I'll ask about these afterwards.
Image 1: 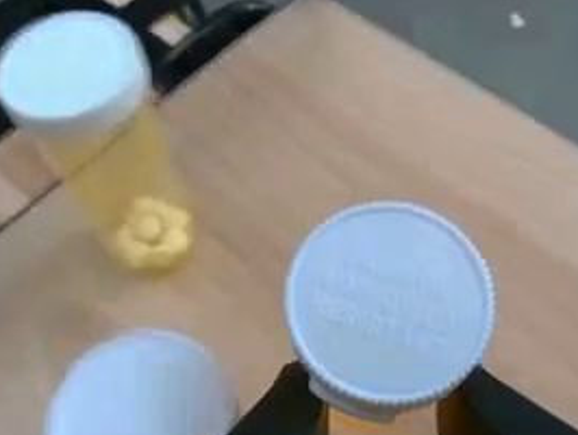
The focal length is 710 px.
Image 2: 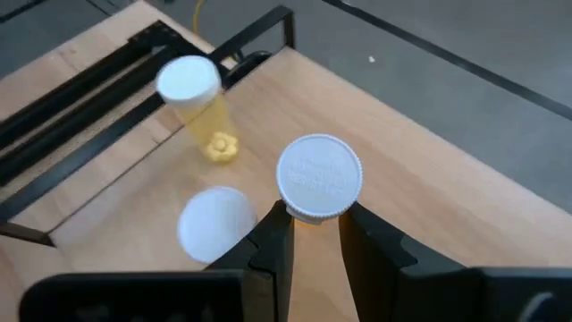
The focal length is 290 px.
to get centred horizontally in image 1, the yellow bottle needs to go right.
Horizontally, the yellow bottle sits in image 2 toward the left.
